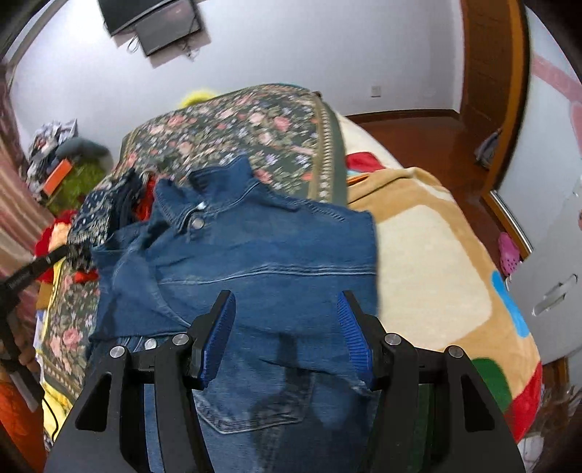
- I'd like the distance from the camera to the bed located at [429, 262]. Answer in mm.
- Estimated at 223 mm.
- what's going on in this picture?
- a robot gripper is reaching over a bed with dark blue clothes spread out on a floral cover, in a room with pale walls and an open doorway.
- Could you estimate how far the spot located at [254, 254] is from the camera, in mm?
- 280 mm.
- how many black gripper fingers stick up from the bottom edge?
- two
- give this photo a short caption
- blue clothes laid out on a bed
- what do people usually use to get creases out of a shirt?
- an iron
